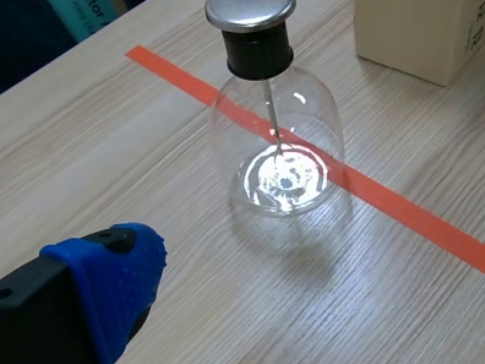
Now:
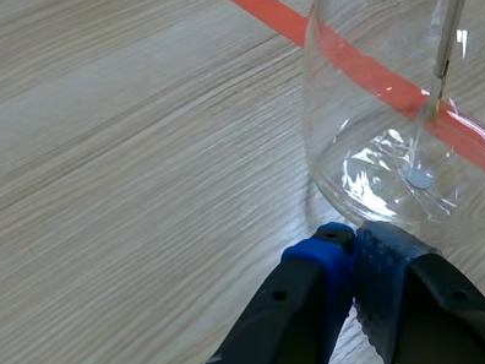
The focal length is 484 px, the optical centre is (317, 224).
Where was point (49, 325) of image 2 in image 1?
hidden
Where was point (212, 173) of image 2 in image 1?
[180, 197]
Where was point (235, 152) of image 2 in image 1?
[191, 183]
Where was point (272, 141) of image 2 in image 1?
[209, 174]
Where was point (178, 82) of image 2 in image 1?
[153, 147]
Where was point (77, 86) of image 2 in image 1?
[96, 158]
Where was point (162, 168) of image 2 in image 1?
[153, 198]
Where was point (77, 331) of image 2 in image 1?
hidden
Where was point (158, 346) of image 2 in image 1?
[167, 283]
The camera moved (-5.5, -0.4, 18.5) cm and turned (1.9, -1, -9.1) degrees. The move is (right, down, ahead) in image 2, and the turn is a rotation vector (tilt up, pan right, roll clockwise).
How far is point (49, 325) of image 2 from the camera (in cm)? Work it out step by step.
Match in image 1: hidden, so can't triangulate
Depth ≈ 16.6 cm
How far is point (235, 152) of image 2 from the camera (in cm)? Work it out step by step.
Match in image 1: (191, 183)
Lens distortion: small
With the camera's turn undone = (191, 183) rotated by (-1.9, 1, 9.1) degrees = (207, 181)
Parallax in y = 181 − 152 = 29 px
Pixels from centre = 181 − 224 = -43 px
Depth = (focal length × move down − pixels from centre × move ahead) / parallax = (484 × (-0.4) − (-43) × 18.5) / 29 = (-193.6 − (-795.5)) / 29 = 601.9 / 29 = 20.8 cm
